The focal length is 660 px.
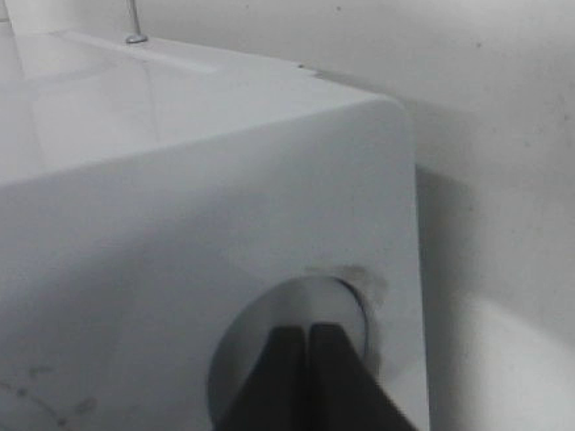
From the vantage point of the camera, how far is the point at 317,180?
4.33 inches

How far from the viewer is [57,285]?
9.4 cm

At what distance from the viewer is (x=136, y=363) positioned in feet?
0.339

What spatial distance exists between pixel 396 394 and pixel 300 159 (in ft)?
0.179

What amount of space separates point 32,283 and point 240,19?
0.503 ft

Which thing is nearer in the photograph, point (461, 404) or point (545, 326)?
point (545, 326)

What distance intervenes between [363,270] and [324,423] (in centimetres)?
3.6

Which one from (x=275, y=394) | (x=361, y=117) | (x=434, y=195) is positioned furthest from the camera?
(x=434, y=195)

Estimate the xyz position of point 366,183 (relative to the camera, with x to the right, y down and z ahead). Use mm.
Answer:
(14, -6, 115)

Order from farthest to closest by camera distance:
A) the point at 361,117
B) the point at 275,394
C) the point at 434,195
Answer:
the point at 434,195, the point at 361,117, the point at 275,394

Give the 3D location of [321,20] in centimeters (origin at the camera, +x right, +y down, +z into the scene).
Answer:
(0.9, -5.2, 17.5)

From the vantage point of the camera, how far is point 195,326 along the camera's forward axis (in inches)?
4.18

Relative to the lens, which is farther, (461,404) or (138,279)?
(461,404)

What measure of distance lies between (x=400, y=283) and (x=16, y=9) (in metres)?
0.776

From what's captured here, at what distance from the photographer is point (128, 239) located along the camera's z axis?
0.097m

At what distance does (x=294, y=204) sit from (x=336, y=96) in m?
0.025

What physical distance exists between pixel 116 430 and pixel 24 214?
38mm

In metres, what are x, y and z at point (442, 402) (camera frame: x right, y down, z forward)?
(0.037, 0.045, 0.160)

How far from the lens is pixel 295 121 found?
0.358ft

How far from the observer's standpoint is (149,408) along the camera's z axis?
0.349ft

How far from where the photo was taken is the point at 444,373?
157 mm

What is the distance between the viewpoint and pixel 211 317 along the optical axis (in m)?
0.107

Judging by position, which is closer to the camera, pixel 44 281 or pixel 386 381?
pixel 44 281
